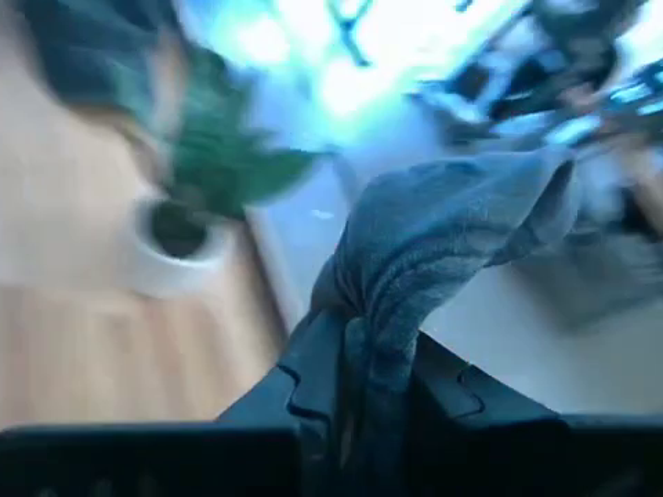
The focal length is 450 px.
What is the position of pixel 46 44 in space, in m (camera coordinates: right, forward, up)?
(-0.353, 0.539, 0.251)

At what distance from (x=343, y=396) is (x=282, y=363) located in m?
0.01

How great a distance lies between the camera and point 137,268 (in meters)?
0.45

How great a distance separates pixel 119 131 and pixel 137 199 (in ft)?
0.34

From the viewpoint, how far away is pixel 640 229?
2.80 metres

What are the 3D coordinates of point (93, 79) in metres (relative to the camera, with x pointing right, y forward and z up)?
(-0.292, 0.538, 0.207)

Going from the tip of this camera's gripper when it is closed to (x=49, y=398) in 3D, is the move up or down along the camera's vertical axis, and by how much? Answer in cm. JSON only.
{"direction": "down", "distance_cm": 11.0}

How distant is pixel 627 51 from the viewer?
264.8cm

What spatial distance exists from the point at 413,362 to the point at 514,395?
0.056 ft

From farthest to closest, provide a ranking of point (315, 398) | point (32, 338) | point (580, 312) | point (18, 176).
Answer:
point (580, 312) > point (18, 176) > point (32, 338) > point (315, 398)

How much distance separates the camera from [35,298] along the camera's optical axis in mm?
406

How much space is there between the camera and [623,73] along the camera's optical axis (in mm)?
2689

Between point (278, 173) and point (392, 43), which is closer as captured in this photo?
point (278, 173)

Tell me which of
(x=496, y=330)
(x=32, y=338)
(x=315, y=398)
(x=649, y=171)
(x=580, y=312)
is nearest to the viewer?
(x=315, y=398)

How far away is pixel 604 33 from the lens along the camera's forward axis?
8.771 feet

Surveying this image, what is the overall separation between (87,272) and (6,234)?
81mm

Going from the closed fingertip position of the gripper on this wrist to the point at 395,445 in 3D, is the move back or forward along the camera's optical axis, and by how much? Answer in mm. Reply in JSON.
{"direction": "back", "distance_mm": 30}

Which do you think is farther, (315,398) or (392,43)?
(392,43)

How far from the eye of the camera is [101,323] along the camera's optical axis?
42.9 cm

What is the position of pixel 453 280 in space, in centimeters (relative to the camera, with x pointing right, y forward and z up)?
(2.3, 8.4, -0.6)

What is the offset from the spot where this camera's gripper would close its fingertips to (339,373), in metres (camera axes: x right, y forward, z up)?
(-0.007, -0.034, -0.002)

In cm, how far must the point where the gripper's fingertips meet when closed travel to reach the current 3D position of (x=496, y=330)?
251.2

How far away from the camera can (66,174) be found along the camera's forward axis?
48.7 centimetres

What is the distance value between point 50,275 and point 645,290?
3.33 meters

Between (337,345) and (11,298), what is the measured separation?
1.404 ft

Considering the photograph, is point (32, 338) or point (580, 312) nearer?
point (32, 338)

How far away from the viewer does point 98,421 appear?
0.39 metres
